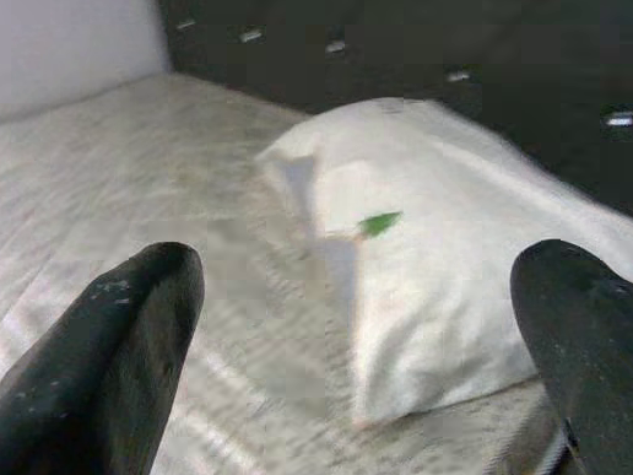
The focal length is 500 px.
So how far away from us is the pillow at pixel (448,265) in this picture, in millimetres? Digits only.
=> 493
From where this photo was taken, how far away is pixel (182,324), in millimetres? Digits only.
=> 92
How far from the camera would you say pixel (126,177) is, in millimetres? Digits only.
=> 963
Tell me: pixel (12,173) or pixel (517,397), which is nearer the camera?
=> pixel (517,397)
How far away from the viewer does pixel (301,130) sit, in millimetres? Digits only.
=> 815
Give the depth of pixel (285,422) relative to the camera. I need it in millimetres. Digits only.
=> 511
